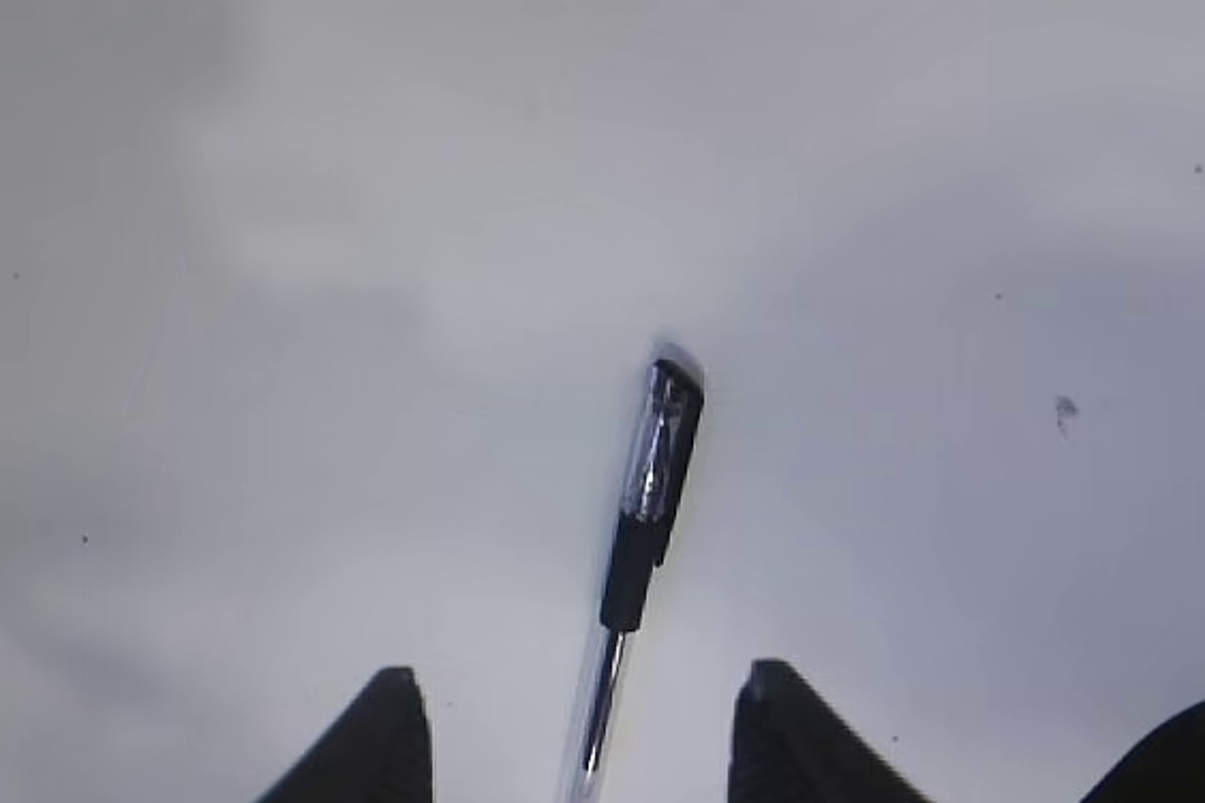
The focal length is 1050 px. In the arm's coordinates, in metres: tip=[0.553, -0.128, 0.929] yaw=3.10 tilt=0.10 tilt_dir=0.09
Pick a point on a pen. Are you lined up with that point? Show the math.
Pen: at (666, 429)
Where the gripper would land: (617, 338)
Offset right in the picture ≈ 0.012 m
Offset up in the picture ≈ -0.019 m
Picture right, in the arm's axes = (cos(yaw), sin(yaw)) = (cos(3.10), sin(3.10)) = (-0.999, 0.042)
Picture up, in the arm's axes = (-sin(yaw), cos(yaw)) = (-0.042, -0.999)
Move = offset right × picture right + offset up × picture up = 0.012 × (-0.999, 0.042) + (-0.019) × (-0.042, -0.999) = (-0.011, 0.019) m
Target = tip + move = (0.553, -0.128) + (-0.011, 0.019) = (0.542, -0.109) m
Length of the move = √((-0.011)² + 0.019²) = 0.022 m
Lined up (within 0.02 m)? 0.022 ≥ 0.02, so no
